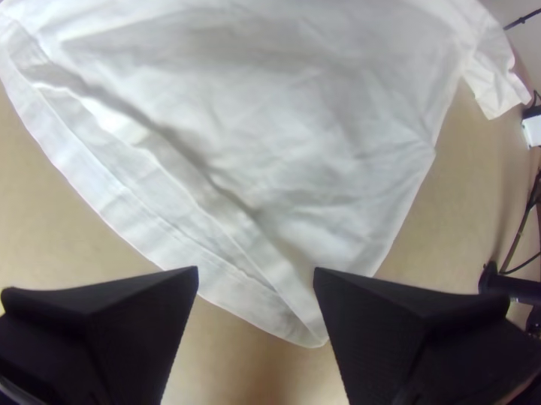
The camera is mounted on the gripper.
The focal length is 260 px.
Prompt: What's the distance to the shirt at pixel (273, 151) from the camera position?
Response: 7.0 inches

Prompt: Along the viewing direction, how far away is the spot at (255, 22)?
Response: 7.0 inches

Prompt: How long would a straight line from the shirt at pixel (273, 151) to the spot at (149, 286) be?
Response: 5.2 inches

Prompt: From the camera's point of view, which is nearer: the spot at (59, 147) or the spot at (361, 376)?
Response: the spot at (361, 376)

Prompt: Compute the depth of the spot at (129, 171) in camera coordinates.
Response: 6.1 inches

